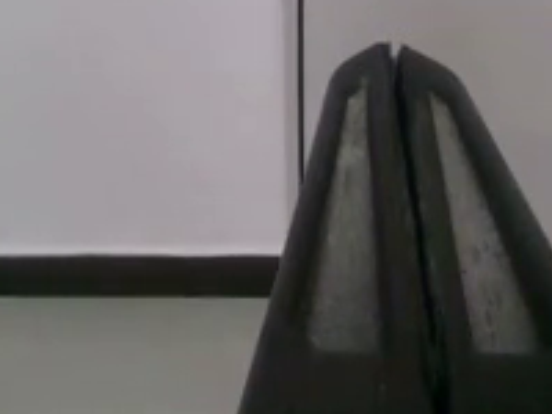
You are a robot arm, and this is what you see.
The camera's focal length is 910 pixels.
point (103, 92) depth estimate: 0.873 m
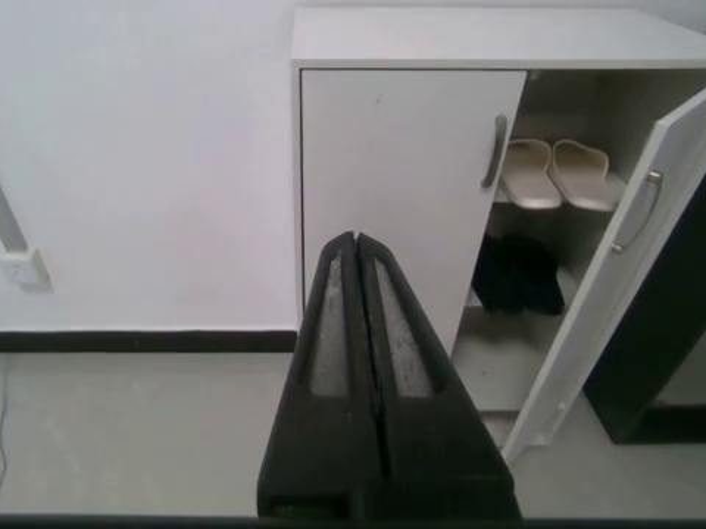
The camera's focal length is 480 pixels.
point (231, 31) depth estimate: 0.679 m
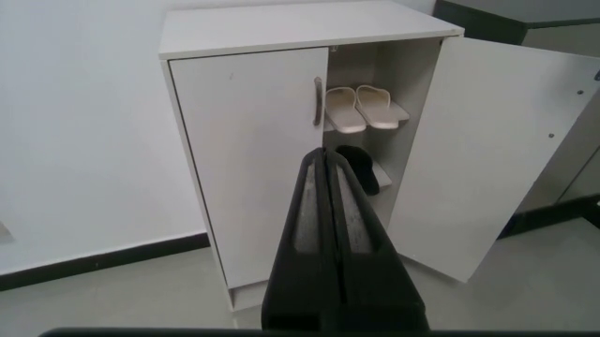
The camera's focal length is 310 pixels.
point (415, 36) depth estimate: 0.473 m
